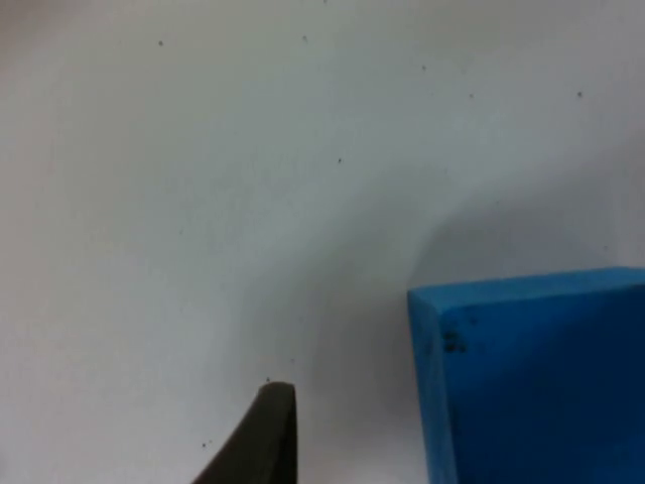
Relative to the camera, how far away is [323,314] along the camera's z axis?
14.5 cm

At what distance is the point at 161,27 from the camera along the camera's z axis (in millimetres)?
146

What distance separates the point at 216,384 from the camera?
0.146m

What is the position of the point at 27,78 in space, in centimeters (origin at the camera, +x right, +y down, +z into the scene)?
(-6.9, -4.3, 14.6)

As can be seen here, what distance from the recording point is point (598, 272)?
0.134 metres

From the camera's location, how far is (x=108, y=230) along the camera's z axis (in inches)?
5.76

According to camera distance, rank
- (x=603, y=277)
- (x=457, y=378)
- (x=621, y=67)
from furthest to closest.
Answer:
(x=621, y=67) > (x=603, y=277) > (x=457, y=378)

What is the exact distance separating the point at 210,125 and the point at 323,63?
3.0cm

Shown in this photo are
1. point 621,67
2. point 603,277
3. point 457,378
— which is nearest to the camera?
point 457,378

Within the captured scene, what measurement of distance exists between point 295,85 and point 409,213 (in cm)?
4.0

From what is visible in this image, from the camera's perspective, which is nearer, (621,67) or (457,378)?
(457,378)

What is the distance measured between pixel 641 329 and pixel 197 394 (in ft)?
0.314

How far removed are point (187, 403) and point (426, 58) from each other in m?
0.099

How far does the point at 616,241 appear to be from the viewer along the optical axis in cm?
14.4

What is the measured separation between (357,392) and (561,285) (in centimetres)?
5.5

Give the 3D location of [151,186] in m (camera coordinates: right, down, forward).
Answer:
(-0.040, -0.017, 0.146)

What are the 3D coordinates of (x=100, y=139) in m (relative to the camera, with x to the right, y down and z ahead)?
(-0.052, -0.028, 0.146)

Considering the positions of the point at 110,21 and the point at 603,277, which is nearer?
the point at 603,277

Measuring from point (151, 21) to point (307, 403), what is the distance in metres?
0.097

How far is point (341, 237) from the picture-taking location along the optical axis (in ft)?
0.477

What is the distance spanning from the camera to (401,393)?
145 millimetres

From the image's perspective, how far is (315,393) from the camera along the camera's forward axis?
14.6 cm
